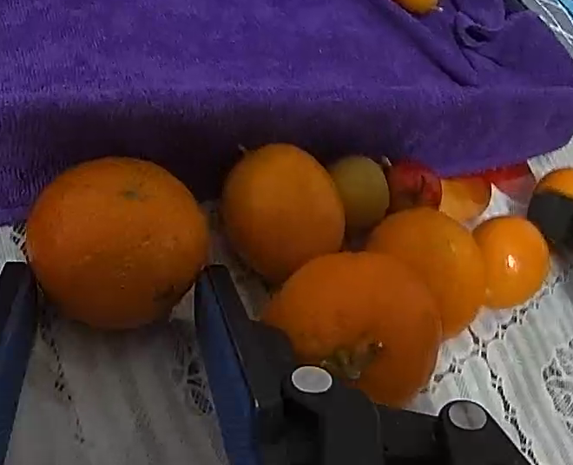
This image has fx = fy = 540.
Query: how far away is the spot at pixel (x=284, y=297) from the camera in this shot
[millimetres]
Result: About 118 millimetres from the camera.
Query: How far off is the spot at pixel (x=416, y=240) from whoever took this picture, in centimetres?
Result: The spot at pixel (x=416, y=240) sits about 14.3 centimetres away.
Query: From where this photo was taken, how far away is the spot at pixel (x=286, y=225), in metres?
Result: That's 0.131 metres.
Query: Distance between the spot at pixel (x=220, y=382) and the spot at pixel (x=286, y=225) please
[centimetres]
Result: That's roughly 4.7 centimetres.
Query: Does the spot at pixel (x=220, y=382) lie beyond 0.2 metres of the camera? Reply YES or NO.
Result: NO
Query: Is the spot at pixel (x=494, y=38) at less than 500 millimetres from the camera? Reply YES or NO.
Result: YES
